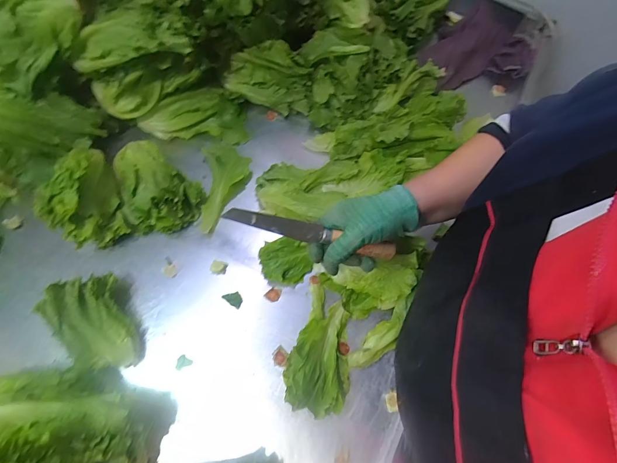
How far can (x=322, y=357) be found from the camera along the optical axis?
1.440 ft

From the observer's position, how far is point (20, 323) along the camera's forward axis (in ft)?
1.56

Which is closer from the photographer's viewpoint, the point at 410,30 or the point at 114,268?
the point at 114,268

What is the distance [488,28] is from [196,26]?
1.859 ft

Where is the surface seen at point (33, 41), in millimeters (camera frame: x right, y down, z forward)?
(-369, -255, 450)

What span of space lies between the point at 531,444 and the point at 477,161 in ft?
0.91

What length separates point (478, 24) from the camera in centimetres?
66.1

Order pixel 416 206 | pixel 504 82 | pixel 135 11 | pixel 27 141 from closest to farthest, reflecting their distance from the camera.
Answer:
1. pixel 416 206
2. pixel 135 11
3. pixel 27 141
4. pixel 504 82

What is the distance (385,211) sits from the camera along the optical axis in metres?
0.37

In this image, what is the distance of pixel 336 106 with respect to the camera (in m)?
0.58

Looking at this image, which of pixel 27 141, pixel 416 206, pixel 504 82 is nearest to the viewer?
pixel 416 206

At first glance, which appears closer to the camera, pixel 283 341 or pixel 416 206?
pixel 416 206

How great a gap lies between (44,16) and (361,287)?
54.8cm

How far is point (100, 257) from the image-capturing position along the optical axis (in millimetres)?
508

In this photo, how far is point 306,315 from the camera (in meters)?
0.48

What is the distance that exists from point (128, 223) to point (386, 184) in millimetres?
406

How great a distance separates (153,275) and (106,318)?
0.279 ft

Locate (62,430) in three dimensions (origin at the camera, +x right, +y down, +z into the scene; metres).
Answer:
(-0.240, 0.194, 0.327)

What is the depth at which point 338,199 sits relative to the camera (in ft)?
1.58

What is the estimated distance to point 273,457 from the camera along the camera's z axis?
1.327ft

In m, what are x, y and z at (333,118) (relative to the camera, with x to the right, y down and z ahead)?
(0.044, -0.197, 0.587)

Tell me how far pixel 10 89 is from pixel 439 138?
641 millimetres
